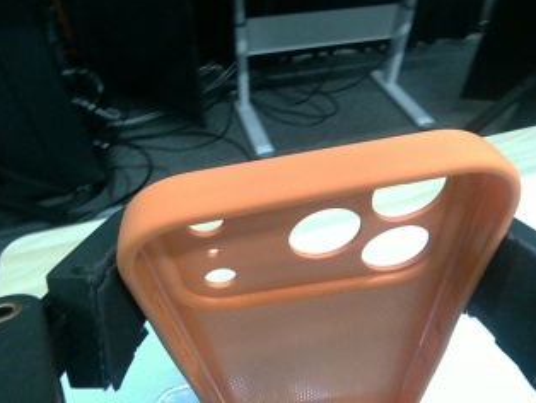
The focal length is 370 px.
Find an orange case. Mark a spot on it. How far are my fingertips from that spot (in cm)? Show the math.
Where the fingertips would meet: pixel (308, 219), depth ~ 11.2 cm
Orange case: pixel (323, 328), depth ~ 9.5 cm
Ahead = object depth - fingertip depth = 9.5 - 11.2 = -1.7 cm
Right of the fingertips ~ 0.2 cm
Down from the fingertips ~ 2.7 cm
Total distance = sqrt(ahead**2 + right**2 + down**2) = sqrt((-1.7)**2 + 0.2**2 + 2.7**2) = 3.2 cm
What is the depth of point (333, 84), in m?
1.863
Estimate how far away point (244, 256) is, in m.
0.078
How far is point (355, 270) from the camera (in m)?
0.086
